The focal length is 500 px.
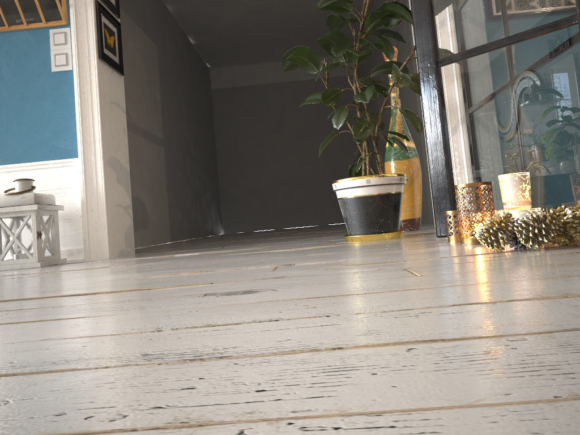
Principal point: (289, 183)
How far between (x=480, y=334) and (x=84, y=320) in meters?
0.58

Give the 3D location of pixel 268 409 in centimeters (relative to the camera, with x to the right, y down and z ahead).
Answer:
(-1, 15, 33)

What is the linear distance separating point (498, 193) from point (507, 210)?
1.10ft

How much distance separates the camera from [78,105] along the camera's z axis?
290cm

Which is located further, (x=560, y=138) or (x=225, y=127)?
(x=225, y=127)

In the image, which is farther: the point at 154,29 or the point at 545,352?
the point at 154,29

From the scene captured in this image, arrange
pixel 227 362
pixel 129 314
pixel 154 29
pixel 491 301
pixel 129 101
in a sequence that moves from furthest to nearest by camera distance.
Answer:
1. pixel 154 29
2. pixel 129 101
3. pixel 129 314
4. pixel 491 301
5. pixel 227 362

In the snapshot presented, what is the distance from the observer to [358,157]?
2646 millimetres

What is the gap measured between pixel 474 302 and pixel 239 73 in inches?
346

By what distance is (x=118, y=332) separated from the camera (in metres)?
0.64

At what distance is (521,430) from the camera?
0.88 feet

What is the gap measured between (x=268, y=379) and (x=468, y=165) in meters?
1.56

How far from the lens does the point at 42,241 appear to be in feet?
8.79

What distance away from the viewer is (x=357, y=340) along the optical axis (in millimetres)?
488

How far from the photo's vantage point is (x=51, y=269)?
217 cm

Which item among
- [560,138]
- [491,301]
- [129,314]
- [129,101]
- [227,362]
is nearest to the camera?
[227,362]

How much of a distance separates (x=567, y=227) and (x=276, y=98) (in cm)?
803

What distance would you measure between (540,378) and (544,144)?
1.44m

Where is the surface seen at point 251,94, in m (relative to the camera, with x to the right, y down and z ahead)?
(-0.70, -1.59, 9.04)

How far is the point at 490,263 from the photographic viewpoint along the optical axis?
1.02m

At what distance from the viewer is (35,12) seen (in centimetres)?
300

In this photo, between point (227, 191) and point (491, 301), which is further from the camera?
point (227, 191)

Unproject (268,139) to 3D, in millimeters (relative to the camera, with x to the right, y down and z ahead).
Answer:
(-380, -781, 8966)
